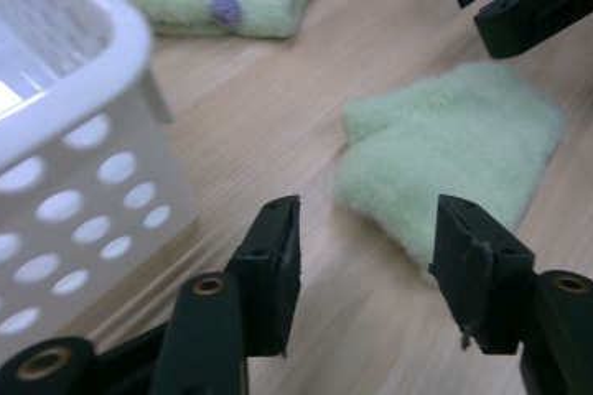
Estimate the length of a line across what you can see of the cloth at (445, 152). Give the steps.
Actual size ≈ 7.4 cm
Endpoints: (380, 95), (519, 218)
Size in the image = √((519 − 380)² + (218 − 95)²) = 186 px
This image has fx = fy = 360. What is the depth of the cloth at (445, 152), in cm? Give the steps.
Depth = focal length × actual size / size in the image = 360 × 7.4 / 186 = 14.3 cm
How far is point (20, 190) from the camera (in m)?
0.07
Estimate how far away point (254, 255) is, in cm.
6.9
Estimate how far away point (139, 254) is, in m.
0.12
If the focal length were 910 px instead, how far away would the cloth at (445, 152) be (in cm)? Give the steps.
Depth = focal length × actual size / size in the image = 910 × 7.4 / 186 = 36.2 cm
